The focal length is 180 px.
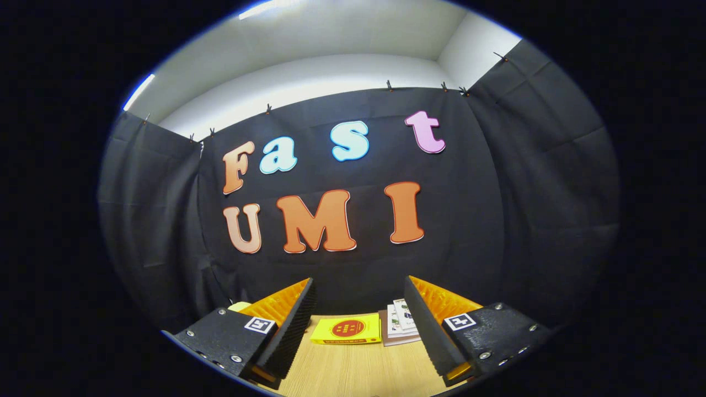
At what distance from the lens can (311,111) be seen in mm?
890

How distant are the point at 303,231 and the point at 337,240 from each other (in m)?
0.177

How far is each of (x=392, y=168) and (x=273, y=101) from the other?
3.856 feet

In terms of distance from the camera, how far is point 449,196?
2.462 feet

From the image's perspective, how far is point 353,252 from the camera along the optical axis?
78.7cm

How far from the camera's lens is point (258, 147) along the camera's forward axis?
0.928 meters

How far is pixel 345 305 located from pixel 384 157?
33.13 inches

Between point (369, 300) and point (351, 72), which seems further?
point (351, 72)

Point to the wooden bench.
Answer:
(353, 369)

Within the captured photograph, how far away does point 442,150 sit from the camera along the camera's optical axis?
76.8 cm

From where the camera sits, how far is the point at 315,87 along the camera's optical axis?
107.8 cm

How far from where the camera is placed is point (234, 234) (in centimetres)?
90.9

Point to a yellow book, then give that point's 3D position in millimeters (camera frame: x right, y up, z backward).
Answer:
(346, 330), at (-42, -523, -509)

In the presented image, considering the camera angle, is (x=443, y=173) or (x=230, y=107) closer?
(x=443, y=173)

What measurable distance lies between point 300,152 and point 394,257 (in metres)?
0.748

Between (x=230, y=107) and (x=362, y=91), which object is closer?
(x=362, y=91)

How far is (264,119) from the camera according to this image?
95.8cm

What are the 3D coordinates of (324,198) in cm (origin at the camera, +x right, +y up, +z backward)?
(-15.4, 3.9, -81.8)

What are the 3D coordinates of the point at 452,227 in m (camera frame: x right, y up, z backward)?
(0.429, -0.116, -0.742)
